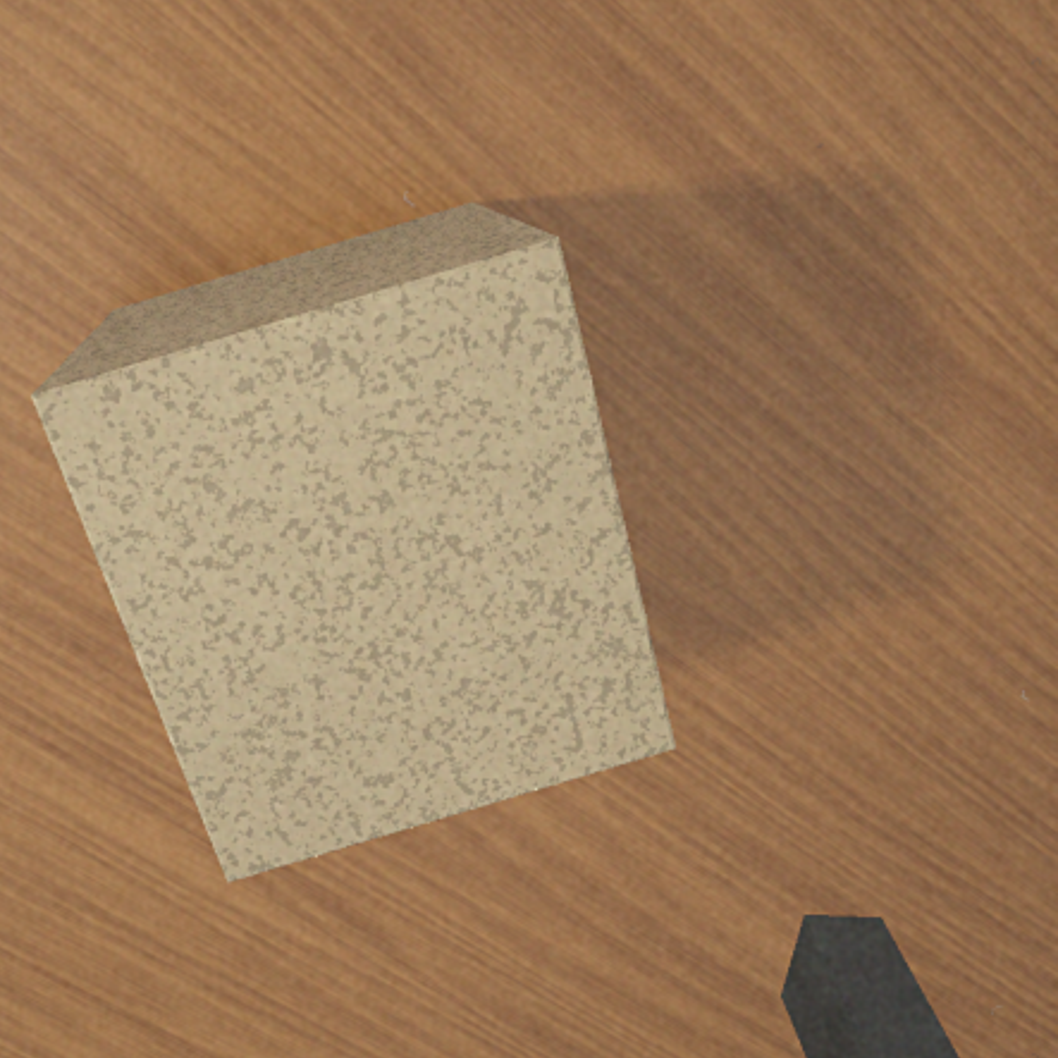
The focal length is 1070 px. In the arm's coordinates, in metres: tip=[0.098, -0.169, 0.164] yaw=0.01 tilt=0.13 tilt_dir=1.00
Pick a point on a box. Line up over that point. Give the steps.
Box: at (364, 533)
Going straight down, the gripper lands at: (322, 511)
Error right in the picture ≈ 0.008 m
Error up in the picture ≈ -0.004 m
Picture right, in the arm's axes = (cos(yaw), sin(yaw)) = (cos(0.01), sin(0.01)) = (1.000, 0.010)
Picture up, in the arm's axes = (-sin(yaw), cos(yaw)) = (-0.010, 1.000)
Move = error right * picture right + error up * picture up = 0.008 * (1.000, 0.010) + (-0.004) * (-0.010, 1.000) = (0.008, -0.004) m
Target = tip + move = (0.098, -0.169) + (0.008, -0.004) = (0.106, -0.173) m
Distance to move = sqrt(0.008^2 + (-0.004)^2) = 0.009 m
Lined up before moving (within 0.02 m)? 0.009 < 0.02, so yes
